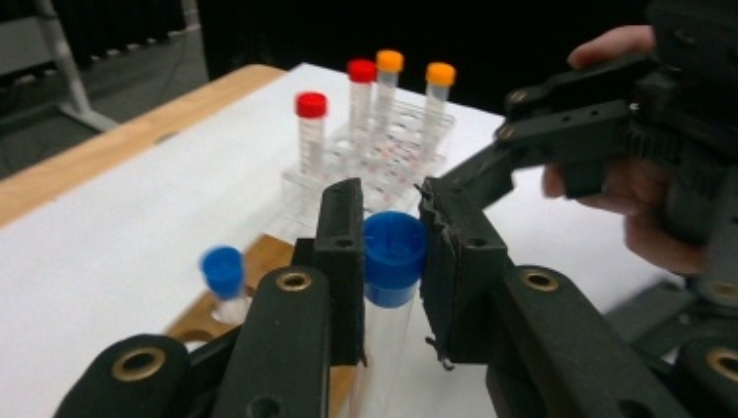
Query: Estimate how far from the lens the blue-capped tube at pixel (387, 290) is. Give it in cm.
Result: 9.2 cm.
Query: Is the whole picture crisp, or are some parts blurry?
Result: Some parts are blurry, such as the hand and the tubes farther back.
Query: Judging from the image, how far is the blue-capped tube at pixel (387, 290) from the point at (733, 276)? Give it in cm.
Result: 10.7 cm.
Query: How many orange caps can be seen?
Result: Two orange caps.
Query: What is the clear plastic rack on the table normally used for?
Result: It is used to hold tubes upright.
